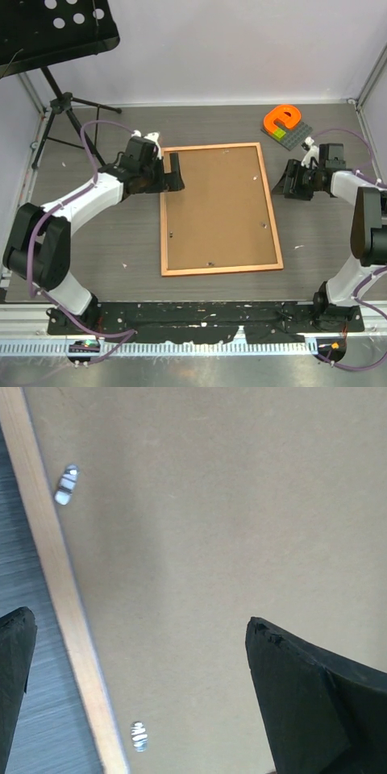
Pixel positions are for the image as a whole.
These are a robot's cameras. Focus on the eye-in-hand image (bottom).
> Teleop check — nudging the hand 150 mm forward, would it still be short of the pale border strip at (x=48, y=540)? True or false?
False.
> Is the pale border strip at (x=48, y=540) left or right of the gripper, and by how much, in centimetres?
5 cm to the left.
